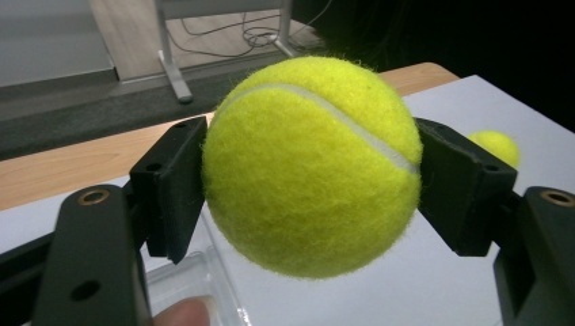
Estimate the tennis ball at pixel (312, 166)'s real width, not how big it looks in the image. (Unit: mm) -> 67 mm
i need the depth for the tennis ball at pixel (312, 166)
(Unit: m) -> 0.078 m
